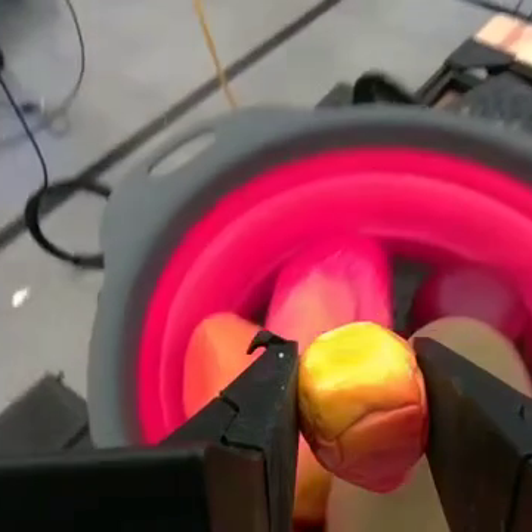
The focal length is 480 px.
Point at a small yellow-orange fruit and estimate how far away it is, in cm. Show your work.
Pixel: (361, 386)
Edges: (363, 322), (363, 486)
Span in pixels = 486 − 322 = 164 px
Actual span ≈ 3.1 cm
Distance = focal length × actual span ÷ span in pixels = 480 × 3.1 ÷ 164 = 9.1 cm
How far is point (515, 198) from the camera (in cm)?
20.1
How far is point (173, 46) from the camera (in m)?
2.08
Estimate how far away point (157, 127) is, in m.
1.78
